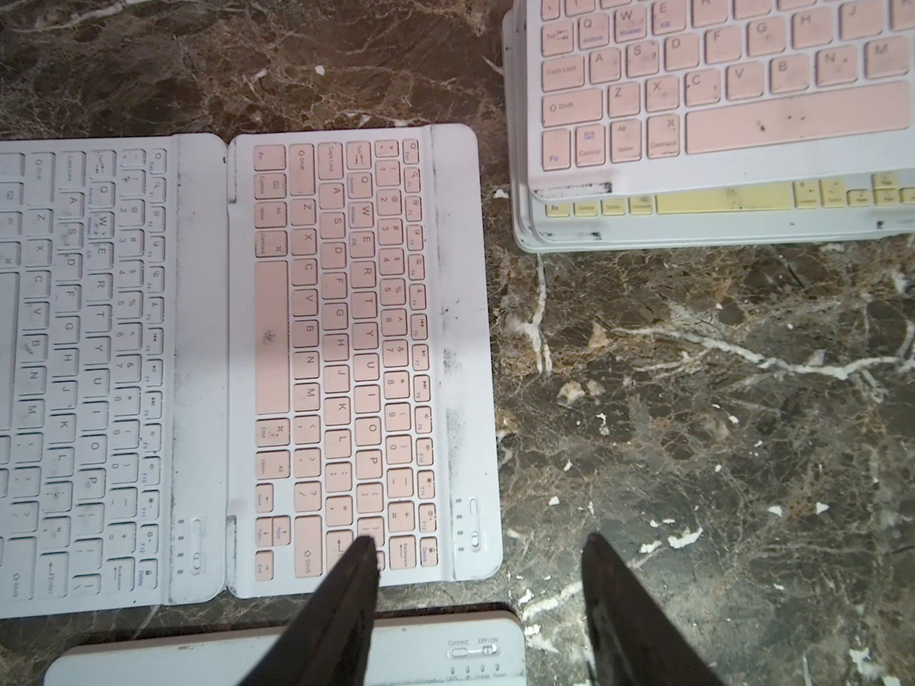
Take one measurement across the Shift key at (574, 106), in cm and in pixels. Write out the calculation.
Physical size ≈ 3.0 cm
Opposite edges: (542, 111), (602, 103)
Size in the image = √((602 − 542)² + (111 − 103)²) = 61 px
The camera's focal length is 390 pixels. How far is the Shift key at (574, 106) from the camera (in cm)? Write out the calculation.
Distance from the camera = focal length × physical size ÷ size in the image = 390 × 3.0 ÷ 61 = 19.2 cm
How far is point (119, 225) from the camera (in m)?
0.223
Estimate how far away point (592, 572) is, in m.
0.088
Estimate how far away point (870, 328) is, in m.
0.245
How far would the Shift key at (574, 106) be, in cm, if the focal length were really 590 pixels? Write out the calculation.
Distance from the camera = focal length × physical size ÷ size in the image = 590 × 3.0 ÷ 61 = 29.0 cm
